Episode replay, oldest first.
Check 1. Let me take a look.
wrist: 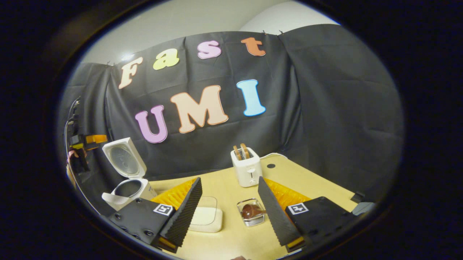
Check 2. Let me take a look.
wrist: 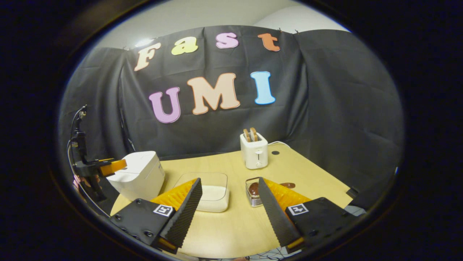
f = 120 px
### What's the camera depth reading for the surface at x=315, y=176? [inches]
17.5

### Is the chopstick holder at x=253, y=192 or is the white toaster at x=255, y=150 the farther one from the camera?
white toaster

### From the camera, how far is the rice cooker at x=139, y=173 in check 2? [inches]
11.7

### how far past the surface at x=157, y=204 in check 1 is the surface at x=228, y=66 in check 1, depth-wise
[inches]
27.9

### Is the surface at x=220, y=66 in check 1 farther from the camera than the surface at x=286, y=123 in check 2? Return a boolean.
False

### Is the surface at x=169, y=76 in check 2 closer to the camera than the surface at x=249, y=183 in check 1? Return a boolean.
False

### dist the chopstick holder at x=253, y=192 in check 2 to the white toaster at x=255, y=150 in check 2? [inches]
10.3

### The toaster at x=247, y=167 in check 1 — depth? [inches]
20.0

